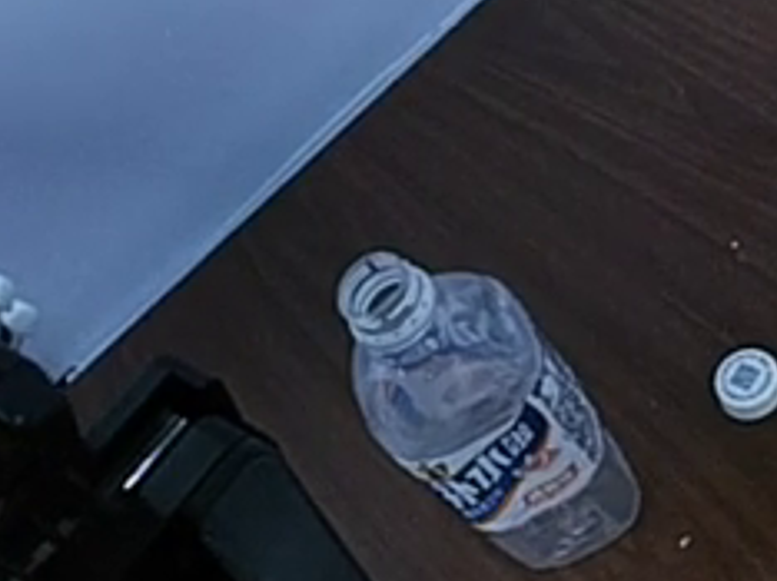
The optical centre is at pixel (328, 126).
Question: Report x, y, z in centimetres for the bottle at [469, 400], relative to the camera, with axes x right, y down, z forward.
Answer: (4.8, 9.3, 37.4)

